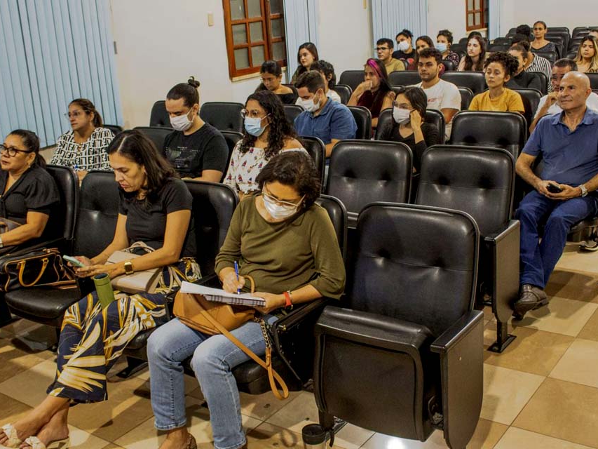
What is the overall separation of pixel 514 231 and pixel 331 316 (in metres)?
1.22

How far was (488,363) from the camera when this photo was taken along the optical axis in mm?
3248

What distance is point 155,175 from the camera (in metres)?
3.15

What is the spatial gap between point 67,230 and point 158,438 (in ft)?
4.51

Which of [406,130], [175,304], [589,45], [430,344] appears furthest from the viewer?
[589,45]

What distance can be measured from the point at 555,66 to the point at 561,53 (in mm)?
5719

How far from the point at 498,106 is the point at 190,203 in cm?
293

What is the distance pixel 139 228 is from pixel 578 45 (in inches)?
346

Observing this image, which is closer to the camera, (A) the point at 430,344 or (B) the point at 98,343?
(A) the point at 430,344

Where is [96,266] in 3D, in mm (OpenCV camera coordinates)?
(-871, 179, 3081)

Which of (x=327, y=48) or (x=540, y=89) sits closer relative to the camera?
(x=540, y=89)

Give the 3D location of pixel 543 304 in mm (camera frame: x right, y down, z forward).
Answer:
(1205, 395, 3511)

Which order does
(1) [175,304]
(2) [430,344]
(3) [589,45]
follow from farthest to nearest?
(3) [589,45]
(1) [175,304]
(2) [430,344]

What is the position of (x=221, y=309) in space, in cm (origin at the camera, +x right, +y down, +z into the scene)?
(-28, 31, 261)

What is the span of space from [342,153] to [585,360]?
1.63 m

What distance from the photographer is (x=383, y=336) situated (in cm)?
227

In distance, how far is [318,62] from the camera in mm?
6452

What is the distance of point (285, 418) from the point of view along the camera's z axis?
296 centimetres

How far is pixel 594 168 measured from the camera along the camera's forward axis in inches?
153

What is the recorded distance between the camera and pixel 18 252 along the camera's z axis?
3.51 meters

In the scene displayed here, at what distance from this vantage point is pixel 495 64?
204 inches

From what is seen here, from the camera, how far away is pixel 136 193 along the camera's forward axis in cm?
324

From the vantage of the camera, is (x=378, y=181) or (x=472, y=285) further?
(x=378, y=181)
